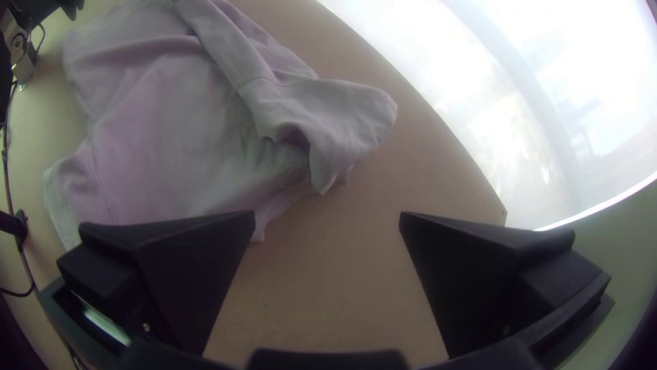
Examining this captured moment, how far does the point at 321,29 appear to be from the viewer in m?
0.42

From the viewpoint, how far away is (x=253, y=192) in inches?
10.11

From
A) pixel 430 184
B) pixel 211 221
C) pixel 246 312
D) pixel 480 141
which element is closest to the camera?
pixel 211 221

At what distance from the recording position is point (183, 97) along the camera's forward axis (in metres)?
0.26

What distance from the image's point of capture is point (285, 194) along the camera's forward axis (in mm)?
268

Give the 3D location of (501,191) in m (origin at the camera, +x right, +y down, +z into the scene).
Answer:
(0.566, 0.113, 0.617)

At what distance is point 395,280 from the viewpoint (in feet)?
0.90

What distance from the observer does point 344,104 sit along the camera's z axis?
0.871 feet

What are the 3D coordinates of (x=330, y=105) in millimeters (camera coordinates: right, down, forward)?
(2, -59, 265)

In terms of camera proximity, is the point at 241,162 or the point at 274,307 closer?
the point at 274,307

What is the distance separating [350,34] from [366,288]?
0.46 m

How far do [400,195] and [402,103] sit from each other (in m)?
0.18

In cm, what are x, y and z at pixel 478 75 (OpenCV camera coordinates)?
(39.8, -22.0, 51.0)

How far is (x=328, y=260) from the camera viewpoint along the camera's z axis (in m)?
0.26

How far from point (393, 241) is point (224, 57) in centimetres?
34.1

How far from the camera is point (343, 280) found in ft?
0.83

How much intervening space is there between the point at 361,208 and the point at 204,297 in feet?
0.83

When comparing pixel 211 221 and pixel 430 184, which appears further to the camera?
pixel 430 184

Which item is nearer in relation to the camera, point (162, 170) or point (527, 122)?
point (162, 170)

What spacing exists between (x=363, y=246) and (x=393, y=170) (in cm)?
12.5

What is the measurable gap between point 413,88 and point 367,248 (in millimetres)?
336

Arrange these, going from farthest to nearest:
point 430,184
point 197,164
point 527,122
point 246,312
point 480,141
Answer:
point 480,141 > point 527,122 > point 430,184 > point 197,164 > point 246,312

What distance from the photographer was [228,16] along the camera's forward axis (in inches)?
13.48
